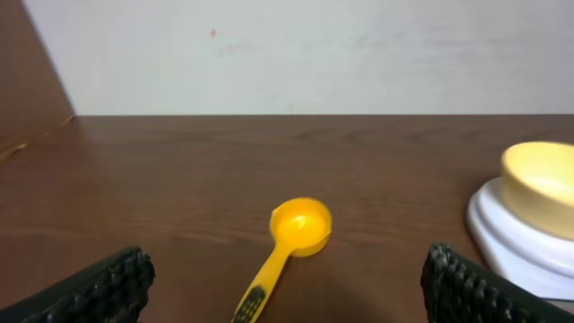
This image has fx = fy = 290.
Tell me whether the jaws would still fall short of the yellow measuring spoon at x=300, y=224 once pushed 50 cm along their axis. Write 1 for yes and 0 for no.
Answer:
0
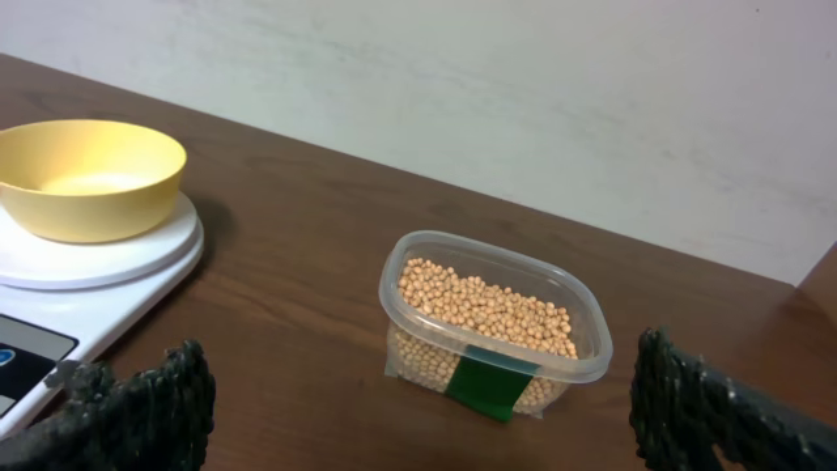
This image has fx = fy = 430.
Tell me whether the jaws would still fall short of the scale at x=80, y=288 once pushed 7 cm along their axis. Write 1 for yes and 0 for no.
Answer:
1
